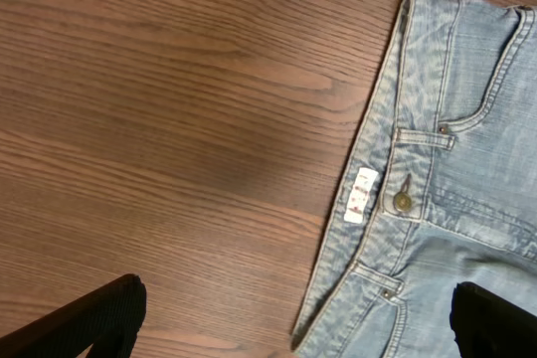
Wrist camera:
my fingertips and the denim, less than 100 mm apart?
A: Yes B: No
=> B
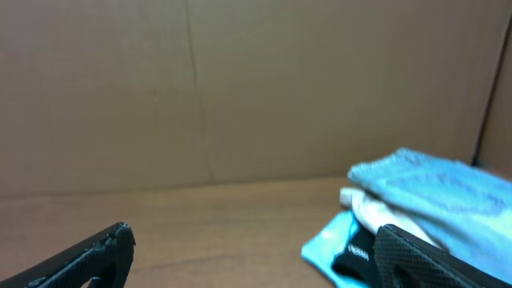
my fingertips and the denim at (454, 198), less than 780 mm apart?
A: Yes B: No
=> A
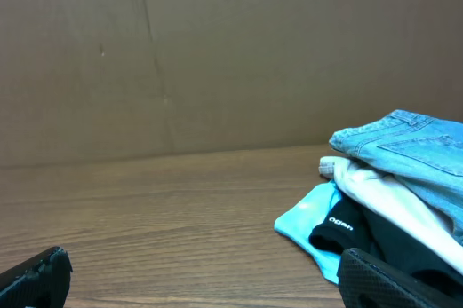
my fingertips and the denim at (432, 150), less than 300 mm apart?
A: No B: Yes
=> A
